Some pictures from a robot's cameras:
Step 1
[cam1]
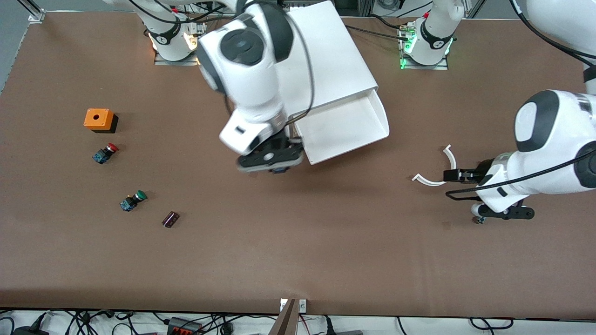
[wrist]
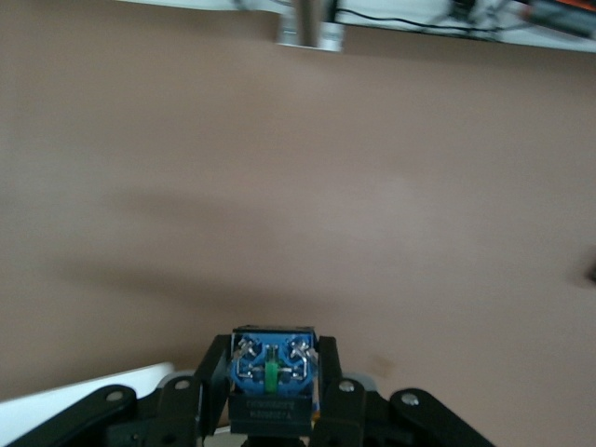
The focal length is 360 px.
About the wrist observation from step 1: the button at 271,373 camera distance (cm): 14.3
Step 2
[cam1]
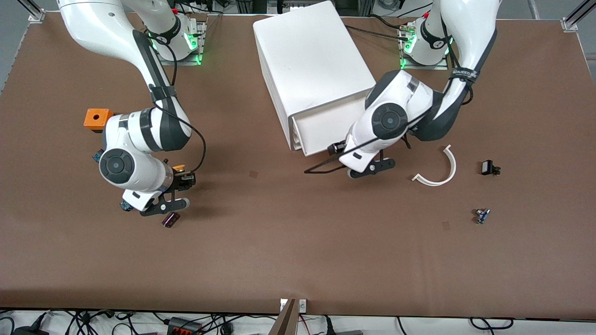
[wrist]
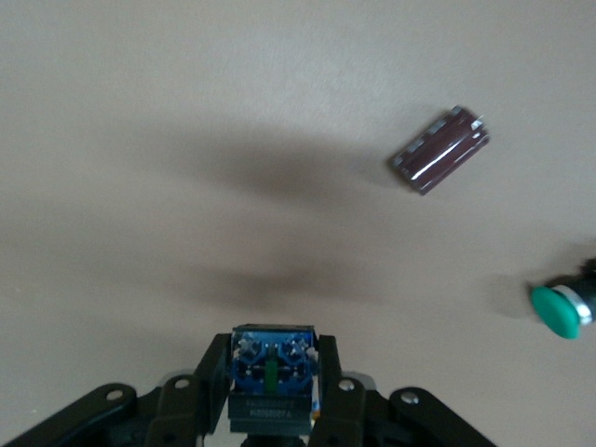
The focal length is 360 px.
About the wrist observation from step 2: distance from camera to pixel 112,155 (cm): 24.2
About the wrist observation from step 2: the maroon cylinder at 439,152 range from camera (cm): 21.2
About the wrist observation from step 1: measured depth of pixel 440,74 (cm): 49.1
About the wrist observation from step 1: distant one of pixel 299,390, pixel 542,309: pixel 542,309
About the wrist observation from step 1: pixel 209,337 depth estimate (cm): 48.3
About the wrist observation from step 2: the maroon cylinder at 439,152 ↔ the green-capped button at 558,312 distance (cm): 13.8
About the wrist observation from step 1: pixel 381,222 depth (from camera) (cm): 48.1
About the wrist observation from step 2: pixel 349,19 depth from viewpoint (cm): 21.6
